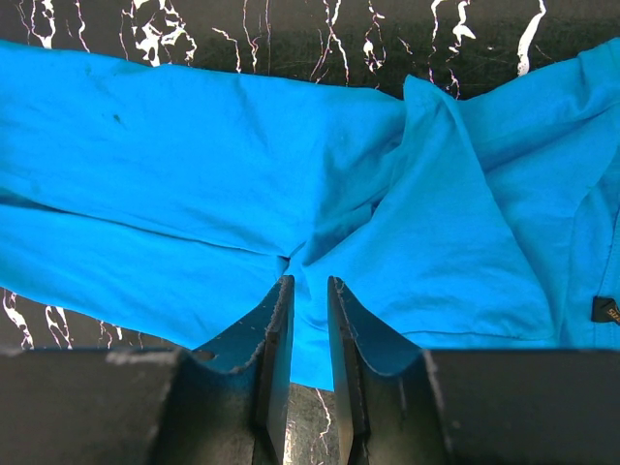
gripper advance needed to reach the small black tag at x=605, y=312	1.1 inches
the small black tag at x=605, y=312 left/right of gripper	Right
